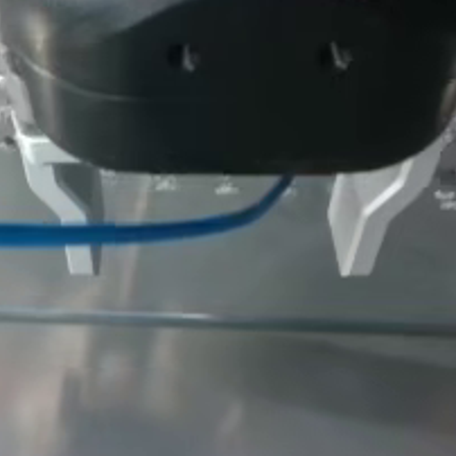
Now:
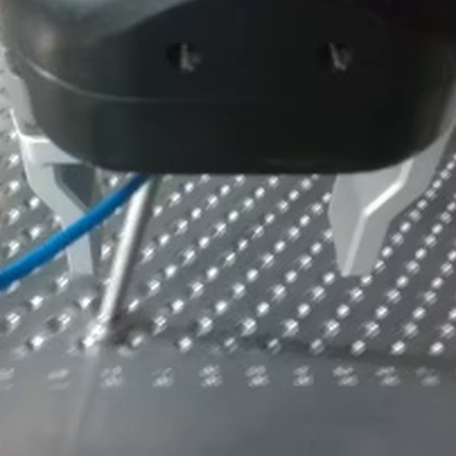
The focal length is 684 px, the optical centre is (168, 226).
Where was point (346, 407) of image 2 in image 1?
[445, 232]
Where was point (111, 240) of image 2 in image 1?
hidden
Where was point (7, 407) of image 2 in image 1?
[41, 203]
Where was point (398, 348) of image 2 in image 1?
out of view
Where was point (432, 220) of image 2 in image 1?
out of view
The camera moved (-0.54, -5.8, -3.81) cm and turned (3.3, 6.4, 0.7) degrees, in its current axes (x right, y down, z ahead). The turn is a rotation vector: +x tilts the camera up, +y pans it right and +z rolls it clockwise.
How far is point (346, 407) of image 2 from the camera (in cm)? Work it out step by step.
Match in image 1: (445, 232)
Lens distortion: small
Without the rotation = (445, 232) rotated by (-3.3, -6.4, -0.7) degrees = (360, 268)
Disparity in y = 268 - 407 = -139 px
Pixels from centre = 268 - 226 = 42 px
Depth = (focal length * move down - pixels from centre * move ahead) / disparity = (684 * (-5.8) - 42 * (-3.81)) / (-139) = (-3967.2 - (-160.02)) / (-139) = -3807.18 / (-139) = 27.4 cm
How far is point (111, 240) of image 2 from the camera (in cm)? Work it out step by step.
Match in image 1: hidden, so can't triangulate
Depth by eye ~ 31.4 cm
